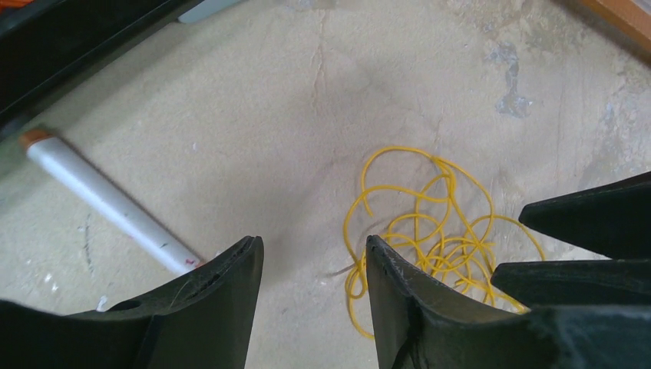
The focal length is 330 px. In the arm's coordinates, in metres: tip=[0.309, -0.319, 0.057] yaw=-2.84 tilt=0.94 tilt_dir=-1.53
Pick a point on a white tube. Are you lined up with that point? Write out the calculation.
White tube: at (107, 204)
Spot straight below the gripper: (290, 235)
Gap right in the image ≈ -0.088 m
Gap up in the image ≈ 0.017 m
Image right, in the arm's axes = (cos(yaw), sin(yaw)) = (cos(-2.84), sin(-2.84)) = (-0.955, -0.297)
Image up, in the arm's axes = (-sin(yaw), cos(yaw)) = (0.297, -0.955)
Move = gap right * image right + gap up * image up = -0.088 * (-0.955, -0.297) + 0.017 * (0.297, -0.955) = (0.089, 0.010) m
Target = tip + move = (0.309, -0.319) + (0.089, 0.010) = (0.398, -0.309) m
Length of the move = sqrt(0.089^2 + 0.010^2) = 0.090 m
Lined up (within 0.02 m)? 0.090 >= 0.02, so no
